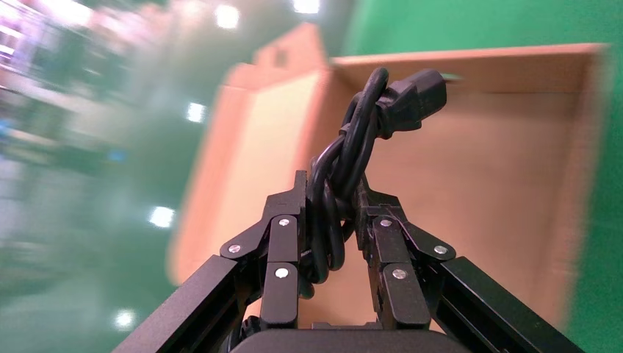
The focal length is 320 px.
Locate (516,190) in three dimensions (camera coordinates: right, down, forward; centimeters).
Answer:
(14.8, 0.7, 22.9)

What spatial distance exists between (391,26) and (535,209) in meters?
0.209

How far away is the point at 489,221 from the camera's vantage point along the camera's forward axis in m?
0.235

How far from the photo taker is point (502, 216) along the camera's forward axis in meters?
0.231

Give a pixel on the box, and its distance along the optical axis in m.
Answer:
(485, 190), 0.240 m

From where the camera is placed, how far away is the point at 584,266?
205 mm

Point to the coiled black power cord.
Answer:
(344, 173)

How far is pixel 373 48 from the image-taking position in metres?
0.319

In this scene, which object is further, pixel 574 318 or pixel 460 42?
pixel 460 42

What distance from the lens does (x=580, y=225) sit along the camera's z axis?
21.0cm

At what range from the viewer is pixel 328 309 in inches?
11.55

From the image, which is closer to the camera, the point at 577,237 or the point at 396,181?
the point at 577,237

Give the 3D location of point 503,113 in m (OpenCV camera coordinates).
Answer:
(0.146, -0.051, 0.243)

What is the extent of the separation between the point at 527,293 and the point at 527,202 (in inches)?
2.46

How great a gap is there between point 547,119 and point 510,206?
6.7 centimetres

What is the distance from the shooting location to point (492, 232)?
232 millimetres

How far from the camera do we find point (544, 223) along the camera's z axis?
217mm

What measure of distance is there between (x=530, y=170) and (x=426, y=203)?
0.076 m

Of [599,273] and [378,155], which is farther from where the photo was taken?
[378,155]
